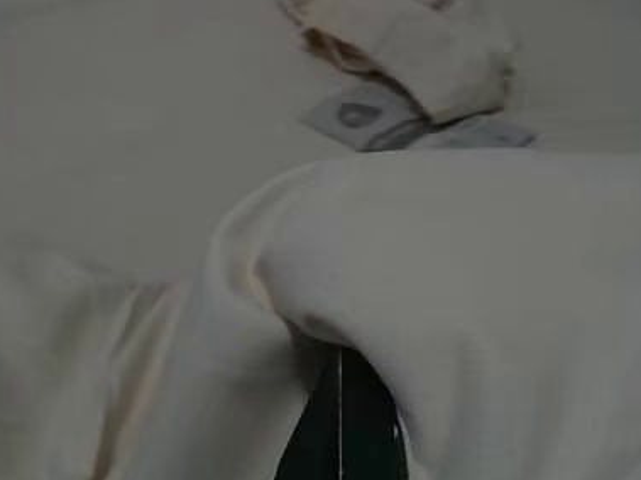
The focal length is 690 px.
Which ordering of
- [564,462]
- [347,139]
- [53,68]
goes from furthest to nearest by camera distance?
[53,68]
[347,139]
[564,462]

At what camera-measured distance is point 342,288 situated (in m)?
0.096

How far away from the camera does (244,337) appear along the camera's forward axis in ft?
0.353

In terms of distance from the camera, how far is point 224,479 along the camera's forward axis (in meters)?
0.111

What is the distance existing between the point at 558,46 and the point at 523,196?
817 millimetres

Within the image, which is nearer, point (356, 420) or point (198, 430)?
point (356, 420)

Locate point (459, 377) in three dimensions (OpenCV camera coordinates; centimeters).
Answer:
(1.6, 1.6, 8.1)

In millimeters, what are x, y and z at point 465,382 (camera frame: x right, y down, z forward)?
(17, 17, 80)

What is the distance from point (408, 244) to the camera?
10.6 cm

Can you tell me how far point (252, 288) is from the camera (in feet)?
0.378

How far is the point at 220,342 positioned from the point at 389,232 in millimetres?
32

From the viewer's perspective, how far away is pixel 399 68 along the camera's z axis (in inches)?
30.12

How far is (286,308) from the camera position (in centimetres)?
10.4

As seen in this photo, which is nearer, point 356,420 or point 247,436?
point 356,420

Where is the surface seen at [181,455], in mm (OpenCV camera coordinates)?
(-22, 35, 111)

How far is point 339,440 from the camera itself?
7.8cm

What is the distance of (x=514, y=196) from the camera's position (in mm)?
117

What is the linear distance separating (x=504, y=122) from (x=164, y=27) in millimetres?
498

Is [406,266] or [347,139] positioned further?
[347,139]

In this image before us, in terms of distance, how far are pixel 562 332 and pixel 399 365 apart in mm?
23

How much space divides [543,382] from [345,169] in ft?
0.226

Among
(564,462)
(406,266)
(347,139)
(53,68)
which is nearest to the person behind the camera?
(564,462)

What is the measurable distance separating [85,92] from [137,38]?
0.132 metres
